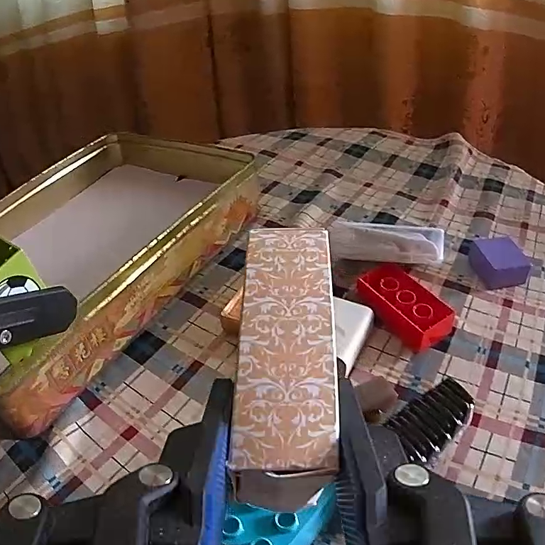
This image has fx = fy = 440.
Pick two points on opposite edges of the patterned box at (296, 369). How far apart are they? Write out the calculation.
Physical size ≈ 2.4 cm
Edge pixels: (237, 369), (336, 369)
Size in the image = 336 - 237 = 99 px
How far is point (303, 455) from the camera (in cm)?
9.1
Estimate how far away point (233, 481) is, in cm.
9.6
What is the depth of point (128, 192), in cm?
41.7
